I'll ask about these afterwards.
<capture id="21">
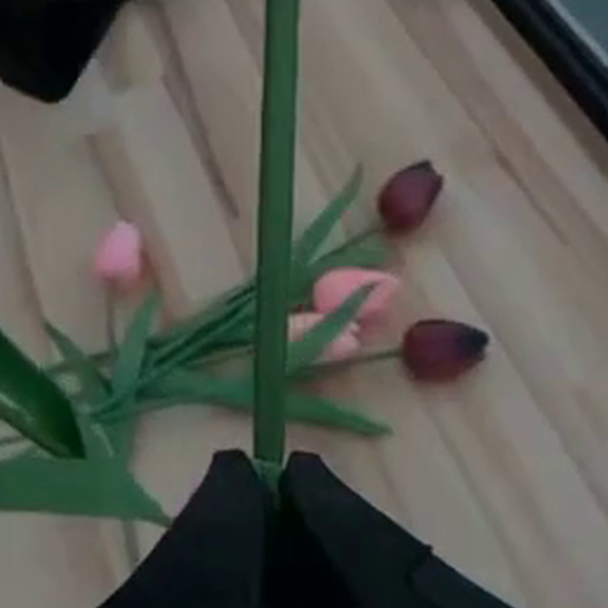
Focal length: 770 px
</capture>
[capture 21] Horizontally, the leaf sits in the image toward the left.
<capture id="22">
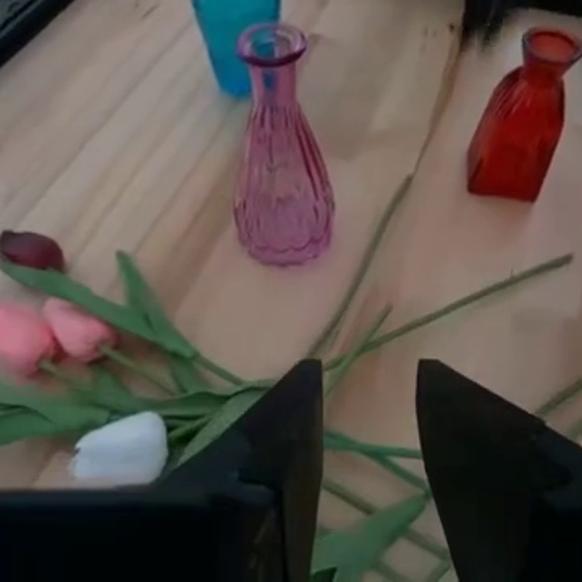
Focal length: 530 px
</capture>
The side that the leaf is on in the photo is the left.
